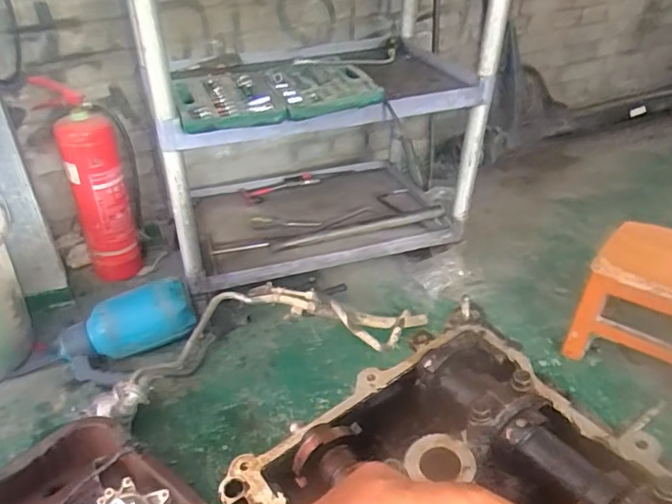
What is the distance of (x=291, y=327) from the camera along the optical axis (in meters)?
1.158

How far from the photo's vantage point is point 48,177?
3.889ft

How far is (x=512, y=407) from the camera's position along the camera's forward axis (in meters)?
0.312

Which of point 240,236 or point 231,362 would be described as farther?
point 240,236

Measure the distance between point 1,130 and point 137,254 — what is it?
0.426 m

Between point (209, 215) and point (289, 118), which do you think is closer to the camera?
point (289, 118)

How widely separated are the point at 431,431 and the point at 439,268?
959mm

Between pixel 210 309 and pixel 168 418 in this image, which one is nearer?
pixel 168 418

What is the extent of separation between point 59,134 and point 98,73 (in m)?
0.184

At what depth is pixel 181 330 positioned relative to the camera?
106.6cm

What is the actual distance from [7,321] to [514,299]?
1.086 metres

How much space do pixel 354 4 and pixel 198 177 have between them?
0.564 meters

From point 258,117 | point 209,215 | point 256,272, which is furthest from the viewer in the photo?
point 209,215

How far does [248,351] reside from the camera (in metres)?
1.096

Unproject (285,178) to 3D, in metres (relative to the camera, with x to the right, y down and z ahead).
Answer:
(-0.133, -0.182, 1.395)

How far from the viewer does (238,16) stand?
50.79 inches

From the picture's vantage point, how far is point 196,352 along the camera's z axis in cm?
107.2

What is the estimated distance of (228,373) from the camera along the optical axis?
3.442 feet

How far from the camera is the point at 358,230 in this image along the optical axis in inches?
49.61

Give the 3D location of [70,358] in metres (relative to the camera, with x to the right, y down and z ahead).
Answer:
(-0.535, 0.214, 1.023)

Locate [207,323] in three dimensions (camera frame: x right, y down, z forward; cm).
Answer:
(-28.3, 15.7, 114.8)

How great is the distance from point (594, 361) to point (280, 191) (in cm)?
78.8

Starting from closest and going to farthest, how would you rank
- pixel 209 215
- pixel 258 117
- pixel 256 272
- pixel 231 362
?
pixel 258 117, pixel 231 362, pixel 256 272, pixel 209 215
